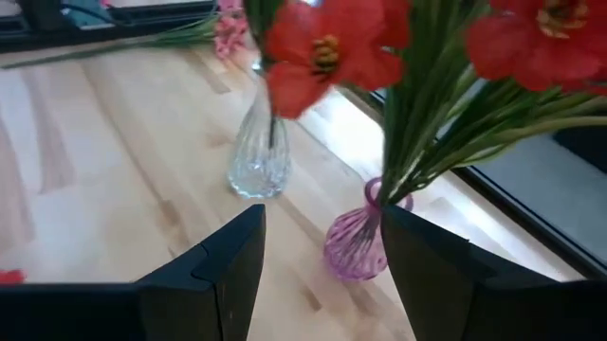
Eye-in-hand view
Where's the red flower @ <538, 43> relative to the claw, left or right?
right
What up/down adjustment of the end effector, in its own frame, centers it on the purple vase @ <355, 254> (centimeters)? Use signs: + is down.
10.2
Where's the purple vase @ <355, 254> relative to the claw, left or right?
right
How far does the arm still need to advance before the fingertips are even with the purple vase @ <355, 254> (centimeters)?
11.9
